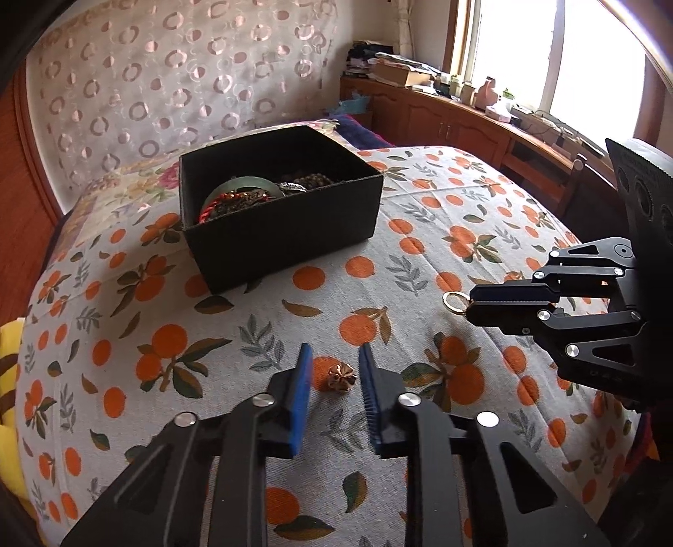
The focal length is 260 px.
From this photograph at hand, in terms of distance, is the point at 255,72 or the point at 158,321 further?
the point at 255,72

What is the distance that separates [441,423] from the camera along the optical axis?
0.063 meters

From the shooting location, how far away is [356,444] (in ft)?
0.353

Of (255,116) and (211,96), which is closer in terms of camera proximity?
(211,96)

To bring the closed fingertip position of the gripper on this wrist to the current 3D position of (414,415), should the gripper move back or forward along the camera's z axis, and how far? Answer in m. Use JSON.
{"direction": "back", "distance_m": 0.062}

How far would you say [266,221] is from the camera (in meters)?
0.136

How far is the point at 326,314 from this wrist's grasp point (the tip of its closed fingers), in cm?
3.0

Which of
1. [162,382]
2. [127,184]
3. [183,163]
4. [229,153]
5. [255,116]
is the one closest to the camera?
[162,382]

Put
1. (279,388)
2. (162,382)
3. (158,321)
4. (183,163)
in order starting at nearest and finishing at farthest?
(279,388), (162,382), (158,321), (183,163)

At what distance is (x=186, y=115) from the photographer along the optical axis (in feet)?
4.315

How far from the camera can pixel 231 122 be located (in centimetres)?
155.7

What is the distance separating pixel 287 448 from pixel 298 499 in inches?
2.35

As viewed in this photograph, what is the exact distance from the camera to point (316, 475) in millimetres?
97

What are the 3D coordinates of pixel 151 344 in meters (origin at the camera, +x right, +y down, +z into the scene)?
(-0.117, 0.037, 0.131)

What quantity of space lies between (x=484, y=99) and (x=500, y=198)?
1.390 metres

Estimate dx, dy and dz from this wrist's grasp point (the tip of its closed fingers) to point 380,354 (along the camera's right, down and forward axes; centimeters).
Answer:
(2.5, 0.3, 0.9)

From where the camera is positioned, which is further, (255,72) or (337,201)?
(255,72)

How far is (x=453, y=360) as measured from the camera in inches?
5.42

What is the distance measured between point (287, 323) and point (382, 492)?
107 millimetres

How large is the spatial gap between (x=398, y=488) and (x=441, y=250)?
6.78 inches

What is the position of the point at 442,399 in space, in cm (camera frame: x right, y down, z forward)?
(5.8, 6.2, 12.3)

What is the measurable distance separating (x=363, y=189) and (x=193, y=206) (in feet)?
0.440

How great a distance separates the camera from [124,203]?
0.686m

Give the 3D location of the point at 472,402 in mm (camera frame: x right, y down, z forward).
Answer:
(77, 66, 121)

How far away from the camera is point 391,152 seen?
0.315 metres

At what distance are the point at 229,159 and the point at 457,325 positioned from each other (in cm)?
23.0

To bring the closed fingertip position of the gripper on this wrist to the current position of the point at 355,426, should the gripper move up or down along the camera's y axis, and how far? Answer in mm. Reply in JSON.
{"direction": "down", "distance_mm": 34}
